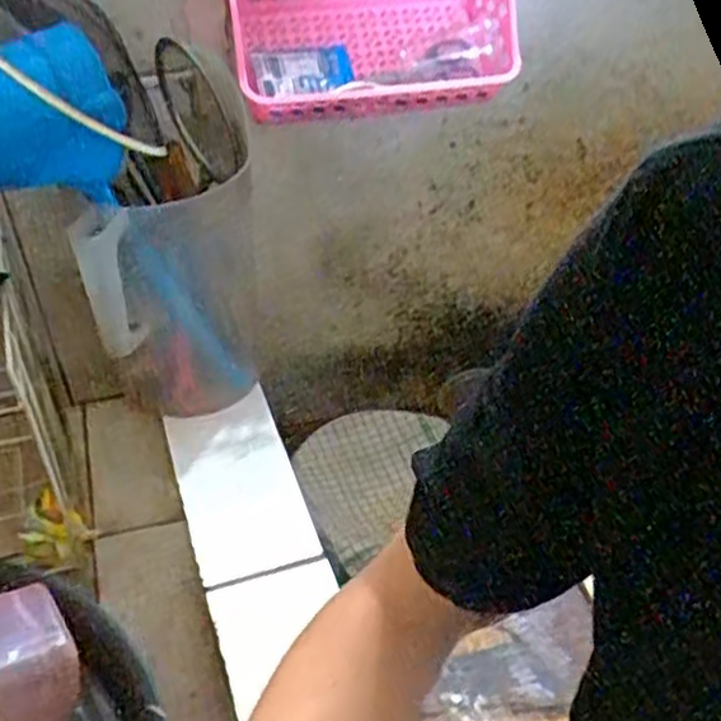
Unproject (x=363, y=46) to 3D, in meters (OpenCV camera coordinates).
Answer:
(0.003, -0.314, 0.823)

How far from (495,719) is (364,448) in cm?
32.9

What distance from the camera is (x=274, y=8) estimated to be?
79.1 cm

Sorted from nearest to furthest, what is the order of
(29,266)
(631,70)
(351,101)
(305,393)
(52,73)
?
(52,73) < (351,101) < (29,266) < (631,70) < (305,393)

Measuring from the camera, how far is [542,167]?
1.043 meters

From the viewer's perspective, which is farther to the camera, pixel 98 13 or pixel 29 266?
pixel 29 266

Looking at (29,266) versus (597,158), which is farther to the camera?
(597,158)

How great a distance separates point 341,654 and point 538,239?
817mm

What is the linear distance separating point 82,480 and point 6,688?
405 mm

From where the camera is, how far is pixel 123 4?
0.707 m

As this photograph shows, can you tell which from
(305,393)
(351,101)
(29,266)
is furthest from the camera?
(305,393)

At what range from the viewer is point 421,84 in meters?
0.788

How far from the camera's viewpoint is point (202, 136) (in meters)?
0.852

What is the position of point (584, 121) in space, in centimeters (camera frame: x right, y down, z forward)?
(27.5, -29.3, 101.5)

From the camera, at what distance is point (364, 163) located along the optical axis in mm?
1002

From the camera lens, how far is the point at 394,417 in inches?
40.97

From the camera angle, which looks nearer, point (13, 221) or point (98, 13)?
point (98, 13)

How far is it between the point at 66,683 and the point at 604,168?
0.844 m

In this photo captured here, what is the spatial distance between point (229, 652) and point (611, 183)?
76.2 cm

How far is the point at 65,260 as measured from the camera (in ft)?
2.885

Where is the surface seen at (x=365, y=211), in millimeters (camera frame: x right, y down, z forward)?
(6, -188, 1048)

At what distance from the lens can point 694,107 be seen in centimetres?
102.8

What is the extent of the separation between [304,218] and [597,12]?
0.413 metres
